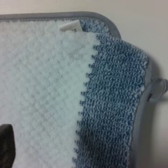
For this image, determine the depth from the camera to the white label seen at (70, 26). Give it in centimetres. The camera is 19.8cm from the white label seen at (70, 26).
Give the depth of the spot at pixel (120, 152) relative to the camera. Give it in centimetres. About 17.7cm.
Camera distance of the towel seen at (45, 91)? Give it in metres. Its depth is about 0.191m.
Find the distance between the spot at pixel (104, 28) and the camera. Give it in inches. Around 8.1in.
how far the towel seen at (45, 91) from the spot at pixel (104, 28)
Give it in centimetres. Just about 8.1cm.
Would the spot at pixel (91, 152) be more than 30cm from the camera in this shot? nope
